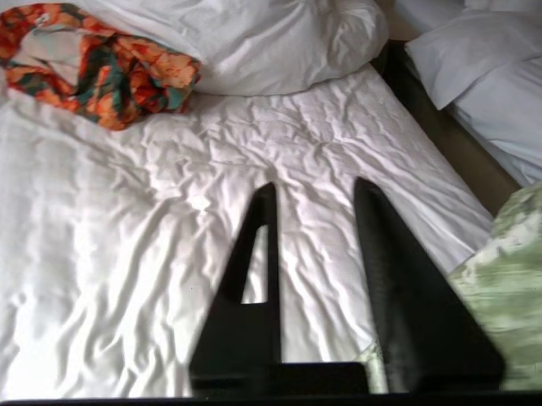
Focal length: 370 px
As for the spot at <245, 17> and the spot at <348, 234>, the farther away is the spot at <245, 17>.
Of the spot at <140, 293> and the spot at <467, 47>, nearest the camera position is the spot at <140, 293>.
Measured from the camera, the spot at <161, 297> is 526mm away.
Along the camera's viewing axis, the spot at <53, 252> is 545mm out.
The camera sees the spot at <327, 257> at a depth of 621mm.
